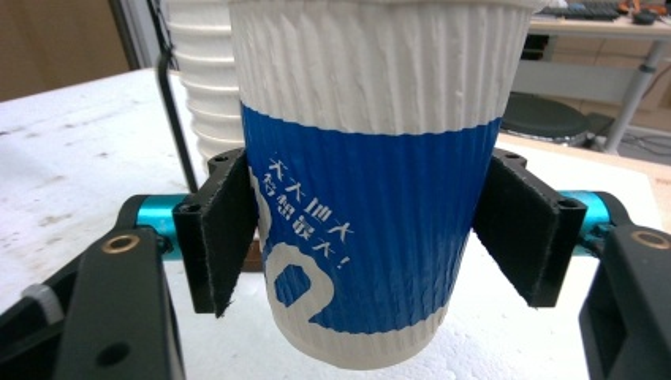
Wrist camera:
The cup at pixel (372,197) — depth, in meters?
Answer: The depth is 0.072 m.
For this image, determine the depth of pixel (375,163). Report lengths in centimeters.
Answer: It's roughly 6.9 cm from the lens.
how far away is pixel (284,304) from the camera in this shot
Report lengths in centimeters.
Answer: Roughly 9.6 cm from the viewpoint.
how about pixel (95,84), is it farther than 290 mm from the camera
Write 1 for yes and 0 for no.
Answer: 1
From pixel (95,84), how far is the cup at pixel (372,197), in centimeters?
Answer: I get 69.8 cm.
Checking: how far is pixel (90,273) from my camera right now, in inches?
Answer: Maybe 2.3 in.
